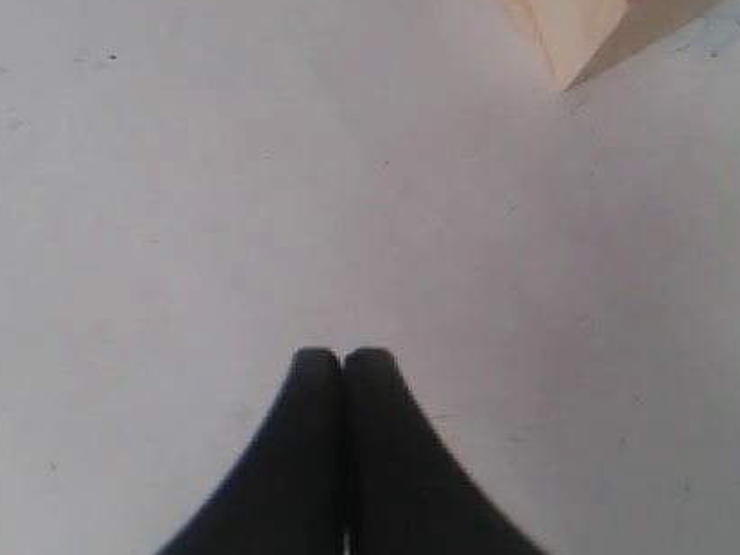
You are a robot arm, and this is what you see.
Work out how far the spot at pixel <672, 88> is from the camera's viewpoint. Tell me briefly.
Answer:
Approximately 293 millimetres.
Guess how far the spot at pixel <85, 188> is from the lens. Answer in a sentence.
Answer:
The camera is 272 millimetres from the spot at pixel <85, 188>.
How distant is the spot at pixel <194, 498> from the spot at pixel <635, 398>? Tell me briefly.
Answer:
About 132 millimetres, straight-line.
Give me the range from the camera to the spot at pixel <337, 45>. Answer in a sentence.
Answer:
It's 287 millimetres away.
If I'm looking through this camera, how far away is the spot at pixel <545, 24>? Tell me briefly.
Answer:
Depth: 273 millimetres.
